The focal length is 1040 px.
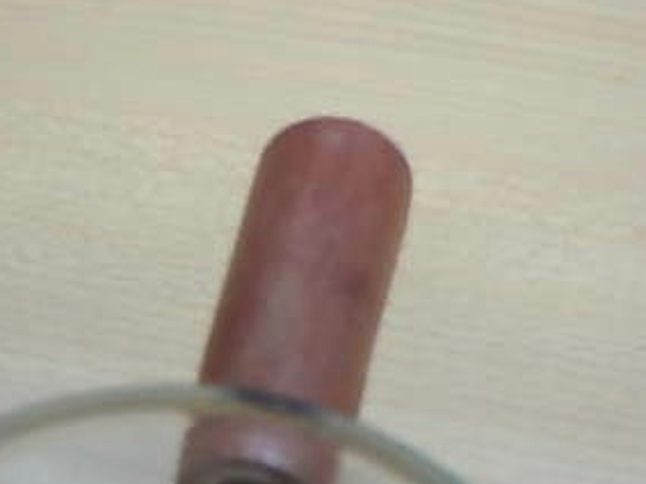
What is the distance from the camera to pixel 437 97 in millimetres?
197

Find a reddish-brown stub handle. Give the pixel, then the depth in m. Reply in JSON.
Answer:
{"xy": [304, 295], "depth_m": 0.097}

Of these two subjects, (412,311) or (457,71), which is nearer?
(412,311)

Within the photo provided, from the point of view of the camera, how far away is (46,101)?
7.39 inches

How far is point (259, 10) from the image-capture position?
0.21 m

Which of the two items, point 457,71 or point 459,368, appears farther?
point 457,71

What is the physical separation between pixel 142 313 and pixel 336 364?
0.07 meters

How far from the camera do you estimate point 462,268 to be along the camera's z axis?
16.5 cm

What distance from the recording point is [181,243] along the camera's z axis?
0.17m

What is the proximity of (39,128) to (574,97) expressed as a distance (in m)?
0.10

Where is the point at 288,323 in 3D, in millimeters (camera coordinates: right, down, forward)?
(-3, 7, 95)

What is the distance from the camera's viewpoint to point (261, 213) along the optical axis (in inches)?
4.18

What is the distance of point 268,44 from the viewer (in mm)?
205

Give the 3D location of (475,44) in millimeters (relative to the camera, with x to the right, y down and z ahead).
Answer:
(31, -40, 210)

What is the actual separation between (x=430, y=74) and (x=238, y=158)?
1.79 inches

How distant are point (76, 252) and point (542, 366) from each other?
0.239 feet

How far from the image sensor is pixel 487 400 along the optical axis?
14.7cm

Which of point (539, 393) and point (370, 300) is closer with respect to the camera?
point (370, 300)
